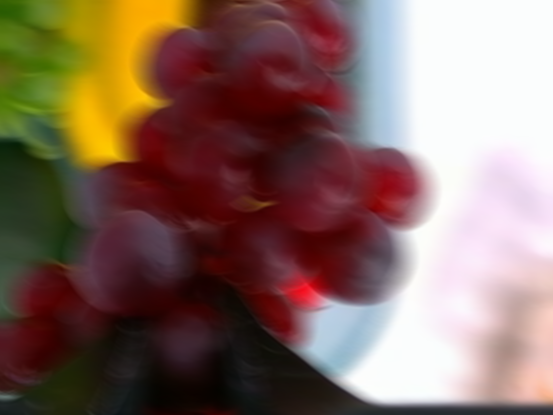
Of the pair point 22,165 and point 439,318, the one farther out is point 439,318.
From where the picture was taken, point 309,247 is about 13.4 cm away.
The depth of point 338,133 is 13.0 cm.
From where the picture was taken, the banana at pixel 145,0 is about 28.1 cm away.
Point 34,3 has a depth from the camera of 26.8 cm.
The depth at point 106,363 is 8.8 cm.
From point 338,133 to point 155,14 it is 18.5 cm.
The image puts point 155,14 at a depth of 28.2 cm.
